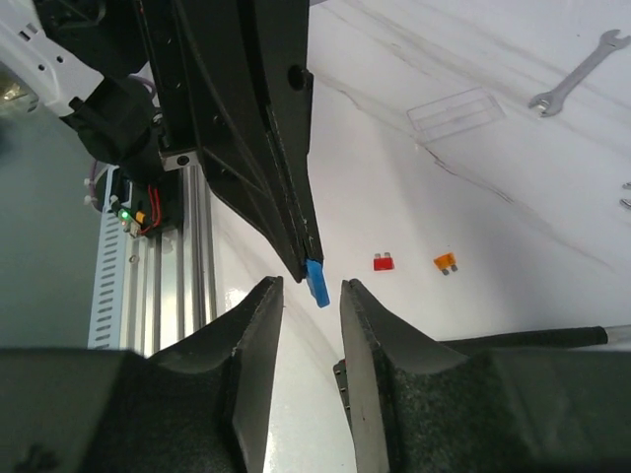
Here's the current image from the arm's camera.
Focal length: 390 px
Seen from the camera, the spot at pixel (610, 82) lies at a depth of 43.3 centimeters.
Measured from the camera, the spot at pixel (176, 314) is 42.3 centimeters away.
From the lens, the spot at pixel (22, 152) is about 65.0 centimeters away.
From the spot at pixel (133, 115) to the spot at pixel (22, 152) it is 37.8 centimeters.
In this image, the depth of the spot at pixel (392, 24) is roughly 57.1 centimeters.
